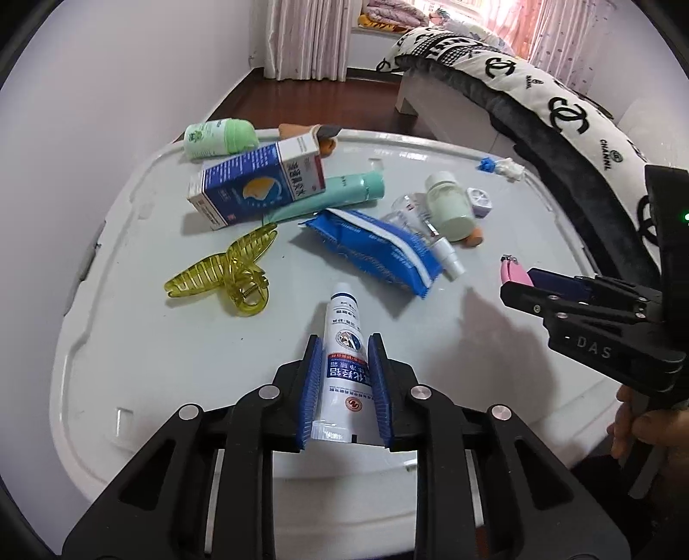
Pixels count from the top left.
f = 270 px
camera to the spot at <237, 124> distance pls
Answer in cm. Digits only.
26.0

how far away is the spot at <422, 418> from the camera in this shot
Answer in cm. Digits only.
6.9

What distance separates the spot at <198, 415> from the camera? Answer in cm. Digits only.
6.1

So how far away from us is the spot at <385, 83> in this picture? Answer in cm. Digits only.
166.1

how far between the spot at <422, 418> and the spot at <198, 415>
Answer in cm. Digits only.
6.6

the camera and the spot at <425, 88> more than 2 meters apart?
No

